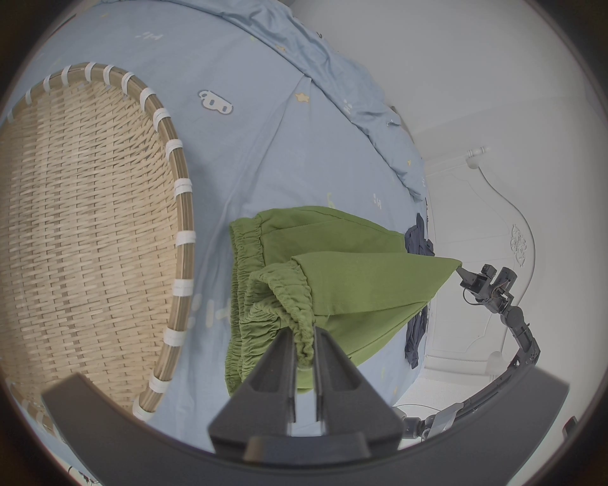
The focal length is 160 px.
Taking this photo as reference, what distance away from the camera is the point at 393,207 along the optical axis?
48.9 cm

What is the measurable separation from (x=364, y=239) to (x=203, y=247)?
26.9 cm

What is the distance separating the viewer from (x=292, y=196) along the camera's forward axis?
0.734ft

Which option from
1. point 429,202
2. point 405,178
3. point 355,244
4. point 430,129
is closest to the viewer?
point 355,244

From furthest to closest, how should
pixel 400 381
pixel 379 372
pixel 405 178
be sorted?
pixel 405 178 → pixel 400 381 → pixel 379 372

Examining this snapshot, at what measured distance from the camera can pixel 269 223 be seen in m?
0.179

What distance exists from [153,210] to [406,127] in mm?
1844

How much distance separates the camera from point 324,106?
318 millimetres

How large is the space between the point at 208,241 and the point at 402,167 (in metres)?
0.698

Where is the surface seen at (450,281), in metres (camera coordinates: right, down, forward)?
(0.835, 0.220, 0.726)

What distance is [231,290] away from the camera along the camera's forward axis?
0.148m

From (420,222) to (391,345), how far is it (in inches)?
23.56

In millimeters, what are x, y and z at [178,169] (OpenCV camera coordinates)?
(-70, -42, 73)

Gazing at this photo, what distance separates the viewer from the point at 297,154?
9.46 inches

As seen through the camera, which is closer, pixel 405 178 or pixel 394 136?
pixel 394 136

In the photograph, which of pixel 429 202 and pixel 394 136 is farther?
pixel 429 202

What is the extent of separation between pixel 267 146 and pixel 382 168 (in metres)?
0.430

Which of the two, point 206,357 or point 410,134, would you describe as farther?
point 410,134

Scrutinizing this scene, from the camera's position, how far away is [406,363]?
0.483 meters

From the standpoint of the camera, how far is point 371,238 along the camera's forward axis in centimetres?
33.0

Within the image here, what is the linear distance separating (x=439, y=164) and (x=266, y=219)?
1.426 m

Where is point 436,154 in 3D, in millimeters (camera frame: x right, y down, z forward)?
(1099, -739, 1024)

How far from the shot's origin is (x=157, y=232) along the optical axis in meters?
0.098
